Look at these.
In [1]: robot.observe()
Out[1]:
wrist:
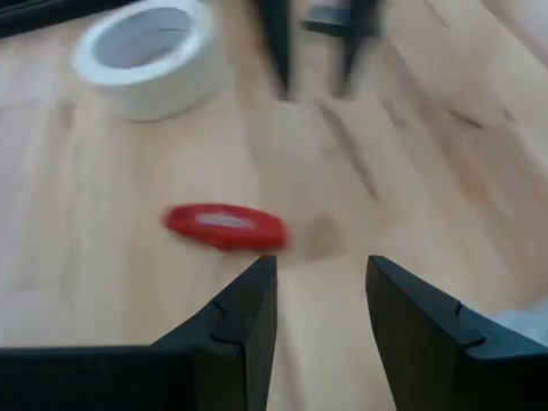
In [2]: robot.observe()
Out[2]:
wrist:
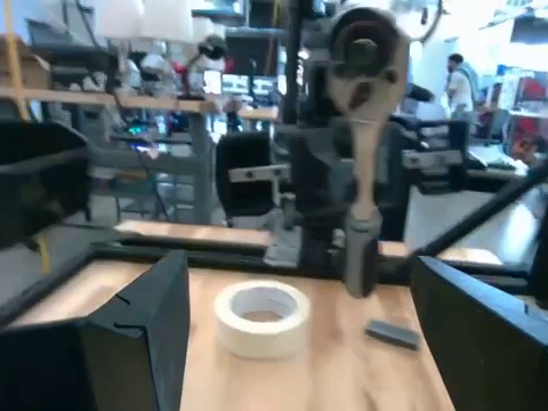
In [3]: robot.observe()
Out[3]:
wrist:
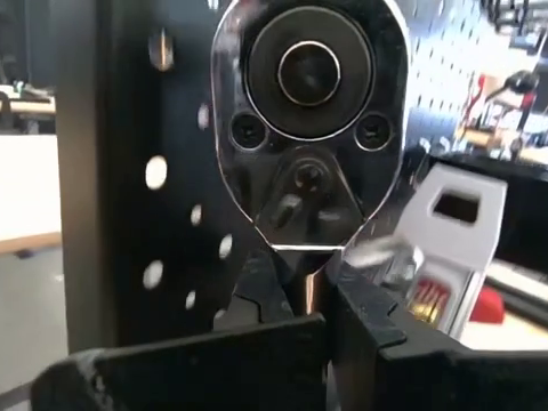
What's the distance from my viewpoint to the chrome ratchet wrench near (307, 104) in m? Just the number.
0.081
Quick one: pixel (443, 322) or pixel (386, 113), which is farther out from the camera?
pixel (443, 322)
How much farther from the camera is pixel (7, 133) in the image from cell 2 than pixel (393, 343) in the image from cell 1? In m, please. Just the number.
0.164
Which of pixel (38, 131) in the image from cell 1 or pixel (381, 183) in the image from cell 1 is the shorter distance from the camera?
pixel (381, 183) in the image from cell 1
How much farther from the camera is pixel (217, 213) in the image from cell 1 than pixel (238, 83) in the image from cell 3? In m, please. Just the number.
0.139
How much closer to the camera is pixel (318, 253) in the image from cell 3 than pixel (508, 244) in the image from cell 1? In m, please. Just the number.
0.099
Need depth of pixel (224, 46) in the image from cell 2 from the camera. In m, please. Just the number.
1.948
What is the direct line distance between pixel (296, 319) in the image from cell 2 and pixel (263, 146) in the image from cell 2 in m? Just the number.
0.232
